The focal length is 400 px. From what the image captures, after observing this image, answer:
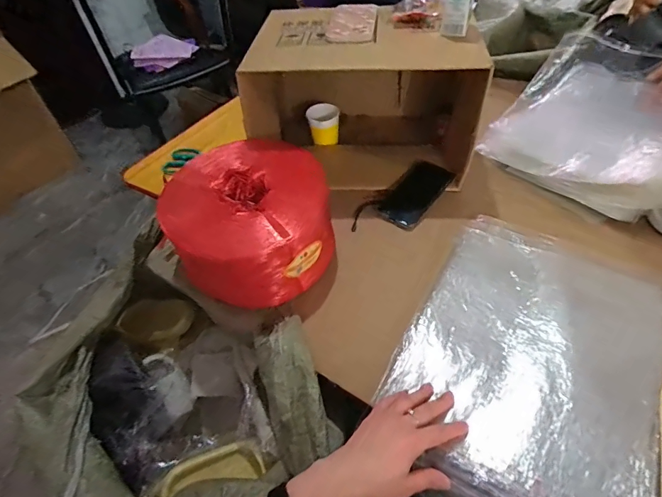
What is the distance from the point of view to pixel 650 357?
51.5cm

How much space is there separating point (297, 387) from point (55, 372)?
1.496 ft

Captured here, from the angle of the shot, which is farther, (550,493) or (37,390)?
(37,390)

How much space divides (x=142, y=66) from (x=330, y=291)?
1.725 metres

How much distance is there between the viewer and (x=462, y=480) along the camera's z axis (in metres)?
0.450

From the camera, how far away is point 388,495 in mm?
421

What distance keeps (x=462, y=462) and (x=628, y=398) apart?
222 millimetres

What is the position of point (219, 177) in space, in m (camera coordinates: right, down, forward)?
(-0.184, -0.118, 0.671)

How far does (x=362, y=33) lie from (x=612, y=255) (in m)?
0.576

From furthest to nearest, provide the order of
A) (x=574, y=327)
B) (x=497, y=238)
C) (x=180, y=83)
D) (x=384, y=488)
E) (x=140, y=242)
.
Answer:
(x=180, y=83) > (x=140, y=242) > (x=497, y=238) > (x=574, y=327) > (x=384, y=488)

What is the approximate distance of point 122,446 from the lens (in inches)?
24.76

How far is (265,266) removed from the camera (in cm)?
57.7

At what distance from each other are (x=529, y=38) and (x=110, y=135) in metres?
1.915

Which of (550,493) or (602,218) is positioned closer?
(550,493)

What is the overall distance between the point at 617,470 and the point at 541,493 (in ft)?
0.294

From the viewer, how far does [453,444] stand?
1.553 feet

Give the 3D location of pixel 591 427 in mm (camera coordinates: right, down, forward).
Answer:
(306, 211, 464)

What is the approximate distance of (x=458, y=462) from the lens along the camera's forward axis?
0.460 metres

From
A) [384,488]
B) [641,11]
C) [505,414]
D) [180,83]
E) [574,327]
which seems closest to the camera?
[384,488]

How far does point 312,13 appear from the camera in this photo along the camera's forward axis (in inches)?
31.36

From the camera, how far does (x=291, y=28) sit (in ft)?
2.530

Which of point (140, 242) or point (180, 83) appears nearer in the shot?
point (140, 242)

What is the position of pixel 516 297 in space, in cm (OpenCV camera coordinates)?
(28.0, 7.3, 59.6)
